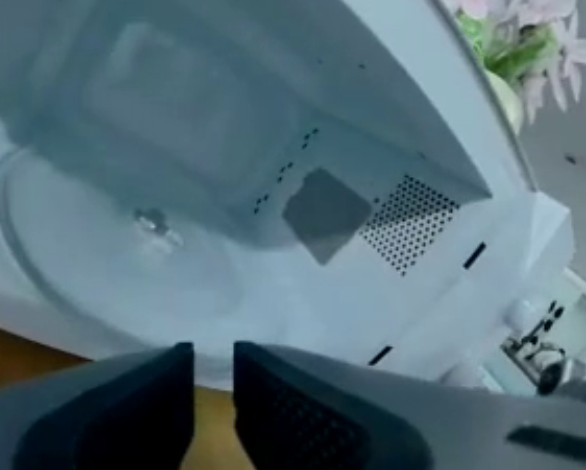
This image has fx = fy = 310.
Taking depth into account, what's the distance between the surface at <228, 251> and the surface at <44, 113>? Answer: 23.5 cm.
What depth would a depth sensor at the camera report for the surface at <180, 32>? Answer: 25.8 cm.
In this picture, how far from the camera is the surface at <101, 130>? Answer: 28.1 cm.
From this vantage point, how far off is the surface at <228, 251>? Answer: 31.5 cm.
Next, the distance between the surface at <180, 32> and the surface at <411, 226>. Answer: 27.6 cm.
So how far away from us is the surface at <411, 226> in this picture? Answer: 23.8 cm.
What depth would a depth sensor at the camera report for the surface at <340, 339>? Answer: 24.8 cm.
